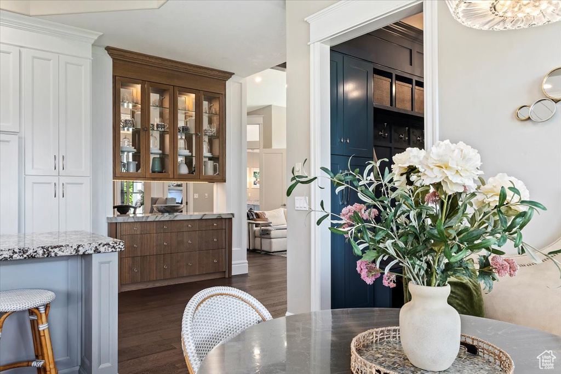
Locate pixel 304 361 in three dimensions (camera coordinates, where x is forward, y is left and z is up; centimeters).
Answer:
(101, -6, -44)

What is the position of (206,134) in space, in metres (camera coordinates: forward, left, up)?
(5.48, 1.00, 0.71)

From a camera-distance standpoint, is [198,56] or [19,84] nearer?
[19,84]

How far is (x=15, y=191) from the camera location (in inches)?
147

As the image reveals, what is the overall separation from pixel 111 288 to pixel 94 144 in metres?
2.73

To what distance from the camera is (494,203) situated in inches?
32.7

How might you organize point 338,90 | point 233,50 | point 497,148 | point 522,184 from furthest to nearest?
point 233,50 > point 338,90 > point 497,148 > point 522,184

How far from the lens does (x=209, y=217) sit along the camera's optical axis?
5266mm

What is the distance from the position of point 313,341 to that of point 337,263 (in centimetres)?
215

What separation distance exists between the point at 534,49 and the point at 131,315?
12.0ft

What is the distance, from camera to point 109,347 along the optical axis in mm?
2266

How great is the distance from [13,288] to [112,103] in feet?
9.73

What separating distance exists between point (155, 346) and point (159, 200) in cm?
567

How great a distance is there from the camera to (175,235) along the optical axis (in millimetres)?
4988

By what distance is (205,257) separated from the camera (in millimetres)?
5250

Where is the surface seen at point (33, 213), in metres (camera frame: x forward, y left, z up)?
(3.87, 2.38, -0.25)

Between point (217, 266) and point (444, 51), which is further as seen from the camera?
point (217, 266)

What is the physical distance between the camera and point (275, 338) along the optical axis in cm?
117

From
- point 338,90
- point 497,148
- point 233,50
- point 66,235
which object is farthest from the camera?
point 233,50

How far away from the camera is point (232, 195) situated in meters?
5.68

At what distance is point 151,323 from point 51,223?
1.49 metres

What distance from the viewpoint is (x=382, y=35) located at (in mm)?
3803

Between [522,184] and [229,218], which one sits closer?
[522,184]
